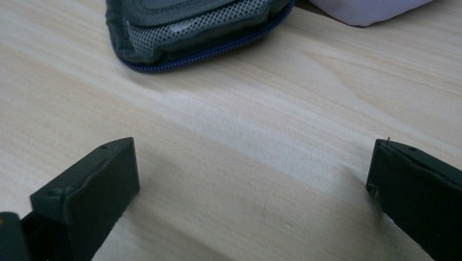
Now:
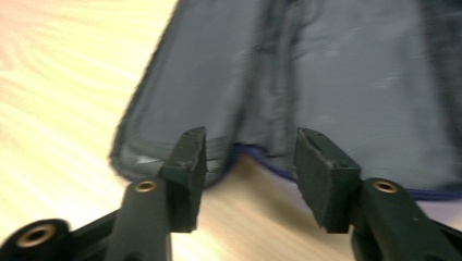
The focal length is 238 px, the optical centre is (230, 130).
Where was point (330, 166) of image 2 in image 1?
on the gripper
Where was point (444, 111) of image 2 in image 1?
out of view
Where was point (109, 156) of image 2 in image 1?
moved
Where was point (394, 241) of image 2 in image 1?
on the gripper
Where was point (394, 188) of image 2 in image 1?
on the gripper
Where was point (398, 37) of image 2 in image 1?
out of view
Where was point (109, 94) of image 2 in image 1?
out of view
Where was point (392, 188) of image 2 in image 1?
on the gripper
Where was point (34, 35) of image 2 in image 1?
out of view
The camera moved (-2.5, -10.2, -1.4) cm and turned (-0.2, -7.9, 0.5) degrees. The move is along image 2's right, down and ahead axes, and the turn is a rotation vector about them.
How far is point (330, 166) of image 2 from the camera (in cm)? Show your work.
Same point in image 1: it moves with the camera, so can't triangulate
Depth: about 7.1 cm
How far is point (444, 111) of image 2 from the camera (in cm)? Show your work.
Same point in image 1: out of view, so can't triangulate
Depth: about 16.4 cm
